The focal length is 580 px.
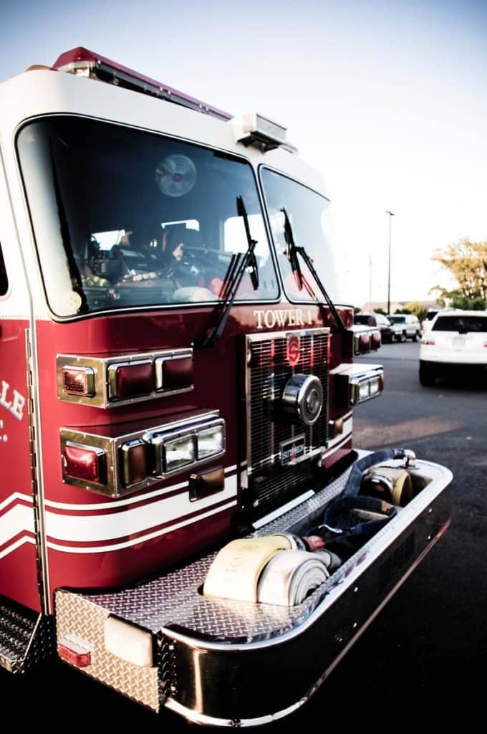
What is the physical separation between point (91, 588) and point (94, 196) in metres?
1.43

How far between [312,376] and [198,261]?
0.78 metres

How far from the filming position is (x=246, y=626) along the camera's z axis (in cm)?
193

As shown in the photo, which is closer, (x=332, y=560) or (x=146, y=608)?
(x=146, y=608)

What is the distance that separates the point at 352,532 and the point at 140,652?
1163mm

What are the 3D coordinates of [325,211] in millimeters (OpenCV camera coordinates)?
(514, -977, 3658)

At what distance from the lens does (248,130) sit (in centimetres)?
270

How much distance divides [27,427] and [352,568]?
4.32 ft

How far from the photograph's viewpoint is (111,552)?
6.91ft

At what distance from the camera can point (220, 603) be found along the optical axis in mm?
2109

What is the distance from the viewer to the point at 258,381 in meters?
2.64

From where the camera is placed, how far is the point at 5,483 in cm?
226

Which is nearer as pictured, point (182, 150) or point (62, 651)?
point (62, 651)

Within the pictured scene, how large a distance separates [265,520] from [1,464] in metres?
1.23

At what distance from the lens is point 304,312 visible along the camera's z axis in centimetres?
307

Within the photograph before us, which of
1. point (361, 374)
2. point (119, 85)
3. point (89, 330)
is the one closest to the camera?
point (89, 330)

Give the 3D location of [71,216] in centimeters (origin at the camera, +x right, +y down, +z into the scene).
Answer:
(-60, -53, 204)

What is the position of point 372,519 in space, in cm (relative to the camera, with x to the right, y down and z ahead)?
(63, 74, 285)

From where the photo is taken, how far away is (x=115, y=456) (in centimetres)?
187

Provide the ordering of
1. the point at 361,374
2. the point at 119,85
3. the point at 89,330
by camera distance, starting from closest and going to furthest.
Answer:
the point at 89,330 → the point at 119,85 → the point at 361,374

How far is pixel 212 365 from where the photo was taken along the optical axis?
2.42 m

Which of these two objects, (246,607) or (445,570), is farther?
(445,570)

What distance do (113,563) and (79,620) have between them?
21 cm
